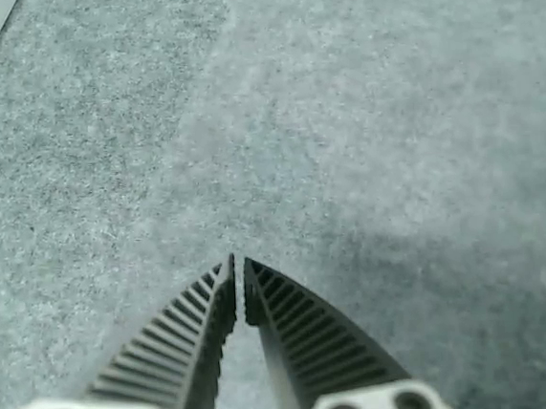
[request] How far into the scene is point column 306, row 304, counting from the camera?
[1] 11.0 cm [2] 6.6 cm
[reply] [1] 11.0 cm
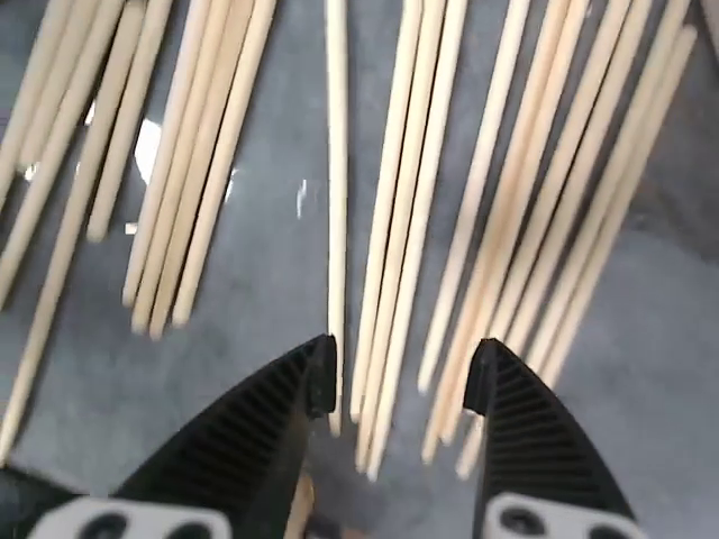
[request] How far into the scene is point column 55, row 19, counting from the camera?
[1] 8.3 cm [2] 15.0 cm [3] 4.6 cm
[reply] [2] 15.0 cm
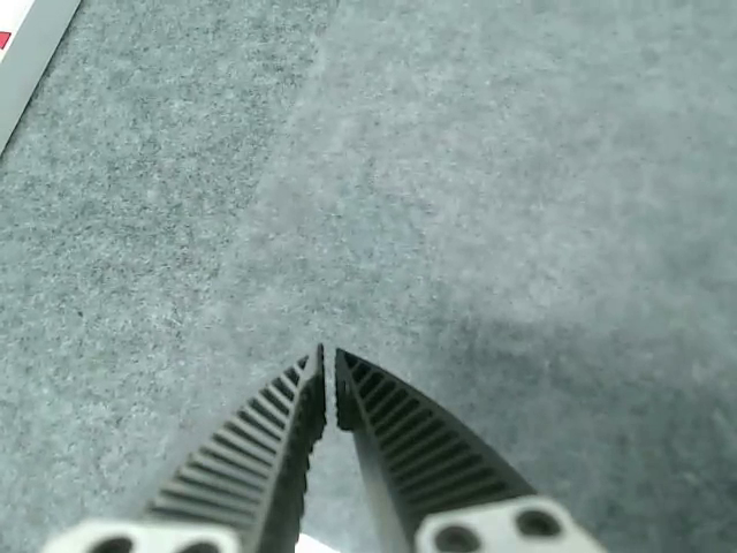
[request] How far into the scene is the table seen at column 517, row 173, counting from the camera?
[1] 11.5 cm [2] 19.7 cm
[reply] [2] 19.7 cm
